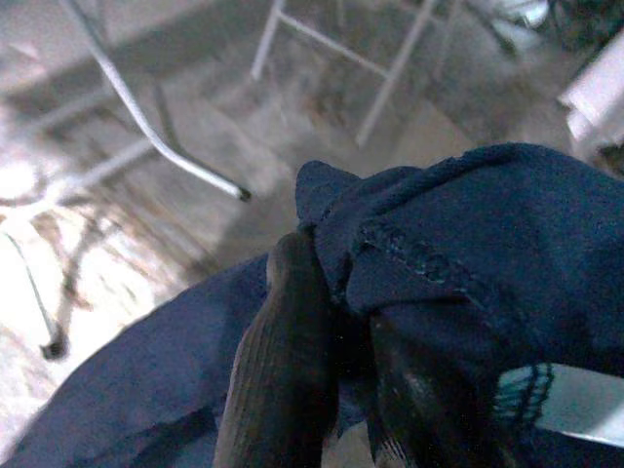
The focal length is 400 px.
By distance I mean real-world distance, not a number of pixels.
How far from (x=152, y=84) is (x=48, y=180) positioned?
14.62 inches

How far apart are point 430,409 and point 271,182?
2.933ft

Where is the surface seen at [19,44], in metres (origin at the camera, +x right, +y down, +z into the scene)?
(-0.809, -0.527, 1.076)

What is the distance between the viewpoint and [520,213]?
6.7 centimetres

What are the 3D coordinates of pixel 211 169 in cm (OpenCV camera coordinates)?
(-24.5, -15.7, 93.4)

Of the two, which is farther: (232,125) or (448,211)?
(232,125)

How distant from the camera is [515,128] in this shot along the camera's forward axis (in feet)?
3.588

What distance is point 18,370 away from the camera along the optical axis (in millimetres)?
674

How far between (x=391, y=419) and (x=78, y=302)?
2.781 feet

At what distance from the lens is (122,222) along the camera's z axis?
2.796ft

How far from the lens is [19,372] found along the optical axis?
673 millimetres

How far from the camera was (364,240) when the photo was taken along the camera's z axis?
6.9cm

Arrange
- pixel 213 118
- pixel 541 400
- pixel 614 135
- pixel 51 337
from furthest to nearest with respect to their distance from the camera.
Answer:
1. pixel 213 118
2. pixel 614 135
3. pixel 51 337
4. pixel 541 400

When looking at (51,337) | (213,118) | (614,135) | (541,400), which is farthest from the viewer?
(213,118)

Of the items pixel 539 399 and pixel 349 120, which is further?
pixel 349 120

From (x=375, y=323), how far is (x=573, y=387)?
32 millimetres

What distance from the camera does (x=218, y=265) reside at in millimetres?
829

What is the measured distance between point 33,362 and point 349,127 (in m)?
0.854

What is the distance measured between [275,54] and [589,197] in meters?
1.241

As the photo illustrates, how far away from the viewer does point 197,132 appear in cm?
98.4

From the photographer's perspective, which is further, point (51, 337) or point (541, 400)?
point (51, 337)

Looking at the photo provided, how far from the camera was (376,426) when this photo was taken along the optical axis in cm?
6.5

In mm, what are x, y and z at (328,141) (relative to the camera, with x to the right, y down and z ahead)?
(36, -239, 1009)
